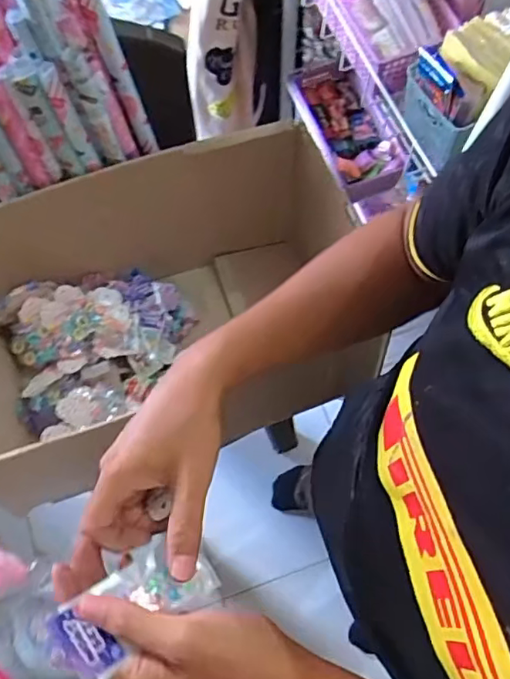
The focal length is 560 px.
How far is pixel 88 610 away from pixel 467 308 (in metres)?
0.28

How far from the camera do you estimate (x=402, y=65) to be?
0.67 meters

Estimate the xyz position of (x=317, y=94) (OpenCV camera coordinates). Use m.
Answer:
(0.108, -0.425, 0.983)

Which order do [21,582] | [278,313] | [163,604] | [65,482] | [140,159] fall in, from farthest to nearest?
[140,159] → [65,482] → [21,582] → [278,313] → [163,604]

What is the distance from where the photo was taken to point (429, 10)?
2.258ft

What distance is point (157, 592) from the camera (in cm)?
37.0

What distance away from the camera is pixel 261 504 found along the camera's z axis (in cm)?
136.6

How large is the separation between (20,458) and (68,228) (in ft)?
1.35

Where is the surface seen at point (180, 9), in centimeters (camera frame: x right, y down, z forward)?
(-23.7, -105.1, 180.5)

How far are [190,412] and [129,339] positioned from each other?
0.61m

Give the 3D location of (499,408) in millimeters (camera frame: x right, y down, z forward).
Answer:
(109, 31, 253)

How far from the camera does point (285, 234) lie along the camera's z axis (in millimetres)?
1066

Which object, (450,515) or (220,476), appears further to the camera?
(220,476)

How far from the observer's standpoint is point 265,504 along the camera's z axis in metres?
1.37

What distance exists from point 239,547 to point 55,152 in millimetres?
960

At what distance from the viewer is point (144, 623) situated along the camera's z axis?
0.33 m

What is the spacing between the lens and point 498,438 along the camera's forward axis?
255mm

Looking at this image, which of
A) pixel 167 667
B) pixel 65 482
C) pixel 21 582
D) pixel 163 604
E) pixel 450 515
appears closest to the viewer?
pixel 450 515

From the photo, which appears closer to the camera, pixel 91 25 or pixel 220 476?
pixel 91 25

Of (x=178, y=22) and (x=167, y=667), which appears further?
(x=178, y=22)

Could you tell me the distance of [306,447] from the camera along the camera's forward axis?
140.9cm

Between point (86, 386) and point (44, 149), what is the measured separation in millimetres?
376

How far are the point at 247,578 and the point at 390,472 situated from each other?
103.8 centimetres
